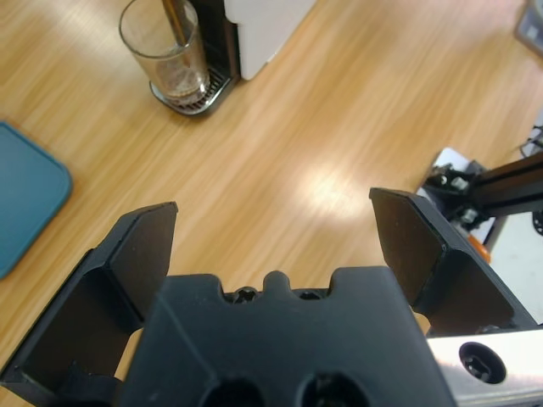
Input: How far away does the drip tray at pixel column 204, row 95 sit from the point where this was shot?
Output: around 31.0 cm
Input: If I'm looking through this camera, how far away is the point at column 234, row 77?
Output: around 32.2 cm
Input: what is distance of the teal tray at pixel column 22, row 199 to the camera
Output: around 30.2 cm
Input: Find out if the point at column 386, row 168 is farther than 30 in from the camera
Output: no
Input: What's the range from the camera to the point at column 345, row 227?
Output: around 33.4 cm
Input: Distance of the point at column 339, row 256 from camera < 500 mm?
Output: yes
